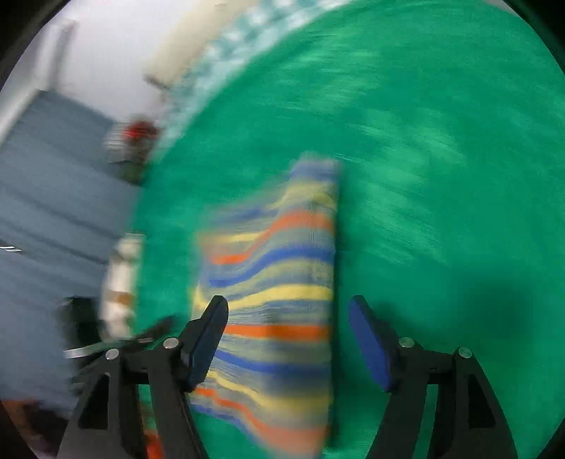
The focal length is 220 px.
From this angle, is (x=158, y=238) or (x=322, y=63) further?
(x=158, y=238)

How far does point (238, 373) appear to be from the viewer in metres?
0.166

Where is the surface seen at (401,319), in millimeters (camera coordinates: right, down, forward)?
(77, 53, 122)

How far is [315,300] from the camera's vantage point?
5.77 inches

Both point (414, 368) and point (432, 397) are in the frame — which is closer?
point (414, 368)

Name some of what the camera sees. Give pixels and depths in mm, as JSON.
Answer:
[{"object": "striped garment", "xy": [282, 282], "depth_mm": 163}]

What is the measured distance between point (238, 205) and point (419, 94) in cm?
25.1

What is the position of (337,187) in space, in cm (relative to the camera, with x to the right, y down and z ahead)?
(4.6, -4.7, 18.7)

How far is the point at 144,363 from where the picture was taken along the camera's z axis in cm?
6.1

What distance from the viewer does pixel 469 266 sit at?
101mm

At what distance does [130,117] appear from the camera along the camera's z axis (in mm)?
1493

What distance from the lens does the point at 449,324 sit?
0.100 m

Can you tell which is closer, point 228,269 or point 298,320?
point 298,320

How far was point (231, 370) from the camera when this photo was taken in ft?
0.572

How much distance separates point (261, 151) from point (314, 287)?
21.6 centimetres

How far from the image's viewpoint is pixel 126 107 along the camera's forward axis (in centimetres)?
144.1

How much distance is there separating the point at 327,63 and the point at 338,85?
0.297ft

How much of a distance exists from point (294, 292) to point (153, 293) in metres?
0.417
